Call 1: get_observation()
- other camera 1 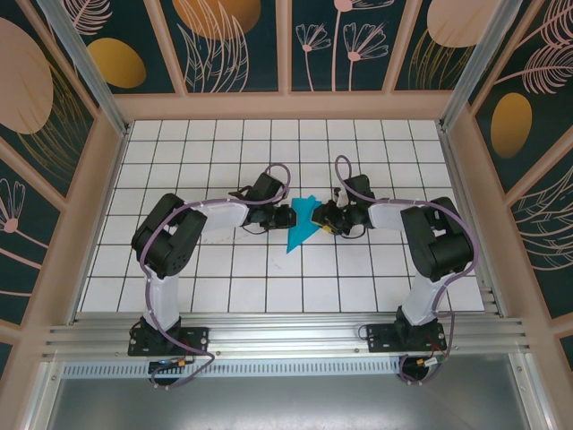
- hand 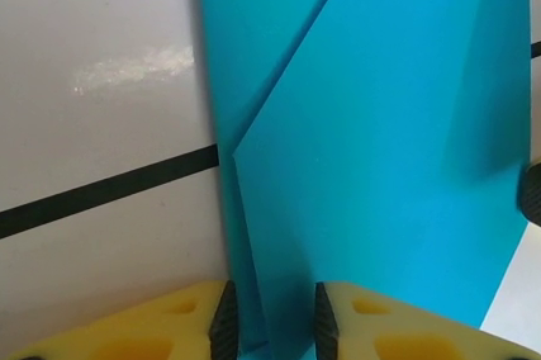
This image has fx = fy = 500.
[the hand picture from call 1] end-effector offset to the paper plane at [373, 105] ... Right by 2.1 cm; up by 2.7 cm; forward by 2.9 cm
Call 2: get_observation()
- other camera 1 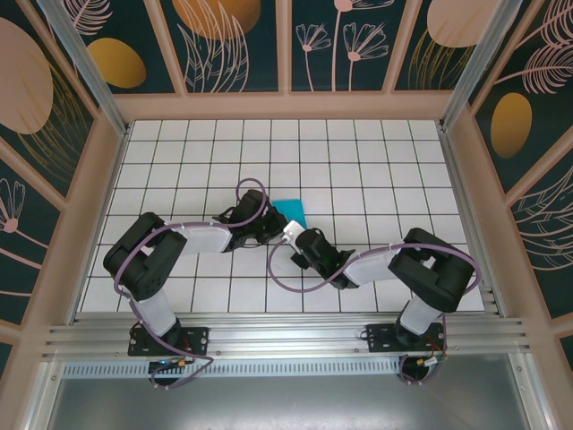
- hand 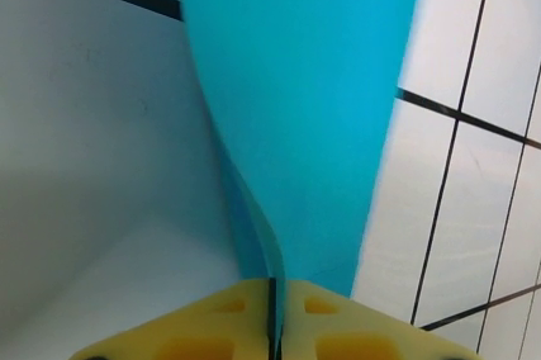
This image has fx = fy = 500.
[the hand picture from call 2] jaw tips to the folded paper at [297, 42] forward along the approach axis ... 6.5 cm
